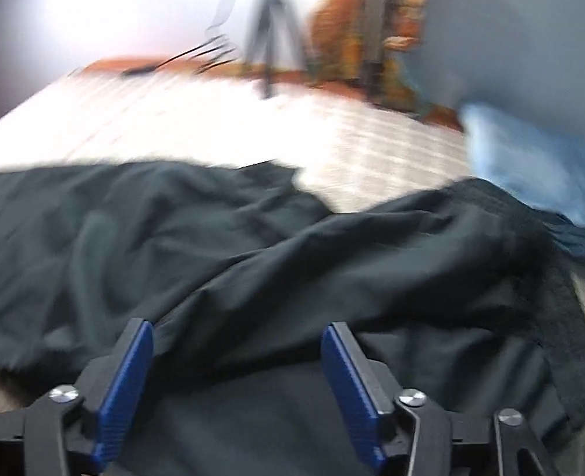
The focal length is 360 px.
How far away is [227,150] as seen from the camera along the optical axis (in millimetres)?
424

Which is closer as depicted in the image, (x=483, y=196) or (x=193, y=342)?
(x=193, y=342)

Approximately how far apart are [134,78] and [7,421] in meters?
0.650

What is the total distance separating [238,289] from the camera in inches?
9.67

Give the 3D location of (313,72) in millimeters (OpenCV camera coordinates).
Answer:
(41, -266, 542)

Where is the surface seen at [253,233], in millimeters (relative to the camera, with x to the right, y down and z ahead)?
(-34, -4, 313)

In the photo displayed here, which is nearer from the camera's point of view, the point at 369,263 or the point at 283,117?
the point at 369,263

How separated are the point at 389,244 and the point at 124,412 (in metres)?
0.259

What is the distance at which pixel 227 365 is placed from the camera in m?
0.237

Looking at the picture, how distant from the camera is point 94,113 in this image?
0.483 m

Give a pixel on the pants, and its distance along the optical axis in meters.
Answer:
(173, 258), 0.300 meters

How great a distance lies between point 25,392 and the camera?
0.210 meters

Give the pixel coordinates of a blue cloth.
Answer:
[545,183]

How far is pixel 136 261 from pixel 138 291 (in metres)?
0.032

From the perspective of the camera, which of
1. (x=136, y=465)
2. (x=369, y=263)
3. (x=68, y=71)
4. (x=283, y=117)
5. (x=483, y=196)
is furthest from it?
(x=68, y=71)

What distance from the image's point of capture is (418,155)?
448mm

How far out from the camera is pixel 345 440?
0.213 m

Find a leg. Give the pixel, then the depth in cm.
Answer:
[435, 245], 30.6 cm

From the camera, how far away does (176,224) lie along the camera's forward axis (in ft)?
1.058

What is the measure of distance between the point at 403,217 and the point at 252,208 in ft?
0.447
